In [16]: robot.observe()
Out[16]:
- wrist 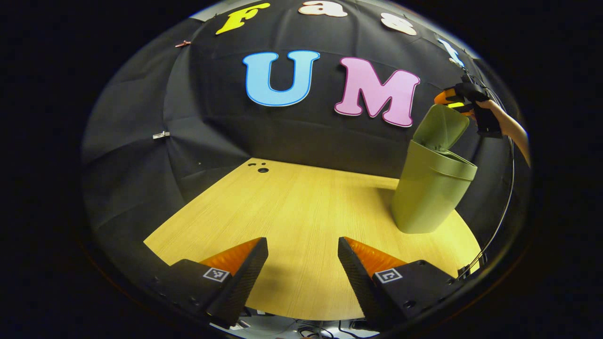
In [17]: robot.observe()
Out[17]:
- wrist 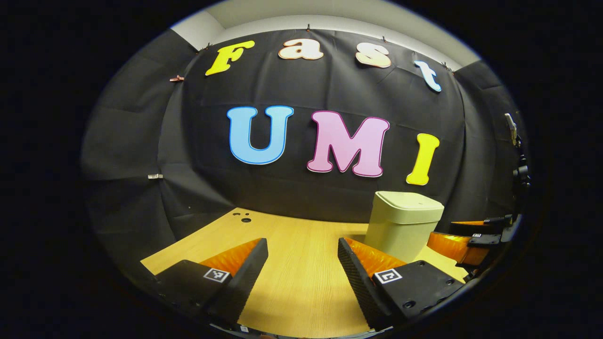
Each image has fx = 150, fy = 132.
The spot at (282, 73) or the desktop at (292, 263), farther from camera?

the spot at (282, 73)

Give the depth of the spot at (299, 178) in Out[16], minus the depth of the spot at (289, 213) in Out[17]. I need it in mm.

-105mm

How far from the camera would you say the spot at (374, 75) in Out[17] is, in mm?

around 523mm

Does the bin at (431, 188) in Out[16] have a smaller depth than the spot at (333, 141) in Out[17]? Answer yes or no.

yes

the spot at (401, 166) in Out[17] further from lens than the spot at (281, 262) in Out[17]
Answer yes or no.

yes

